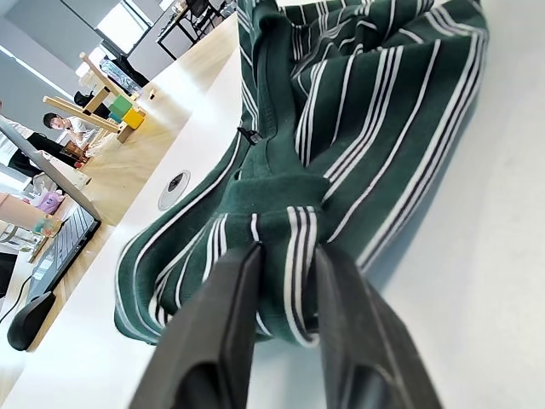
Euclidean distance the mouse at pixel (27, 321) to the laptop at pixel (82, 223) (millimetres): 207
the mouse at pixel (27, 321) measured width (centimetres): 4.7
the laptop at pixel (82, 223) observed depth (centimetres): 54.8
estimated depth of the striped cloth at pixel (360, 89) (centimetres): 14.3
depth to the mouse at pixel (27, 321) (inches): 16.5
